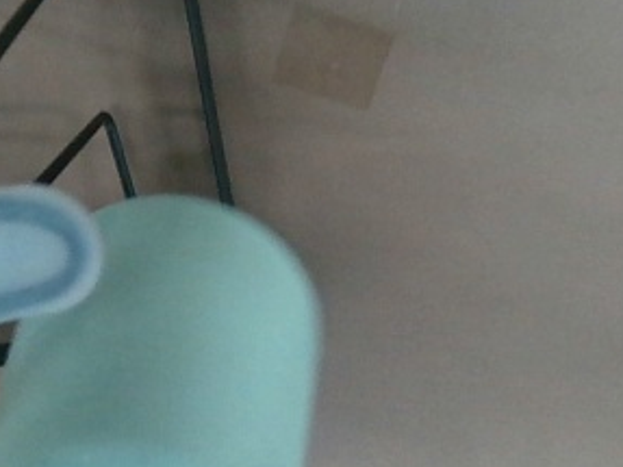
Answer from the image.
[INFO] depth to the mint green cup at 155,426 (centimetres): 14.1
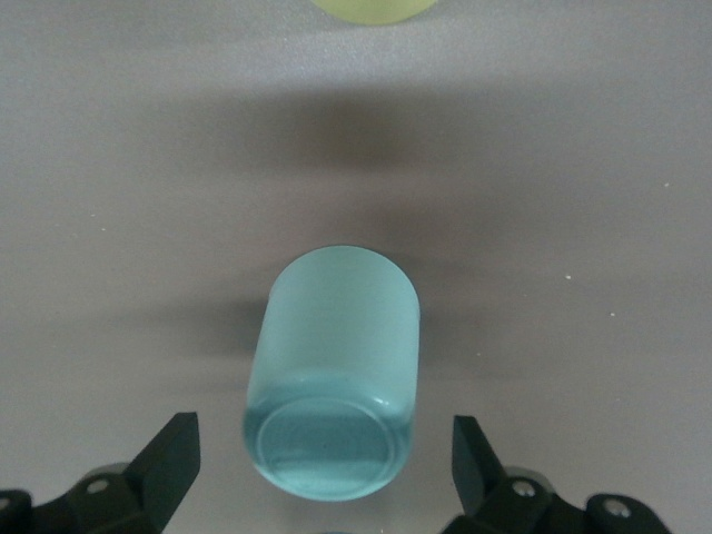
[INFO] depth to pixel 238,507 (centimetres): 27.0
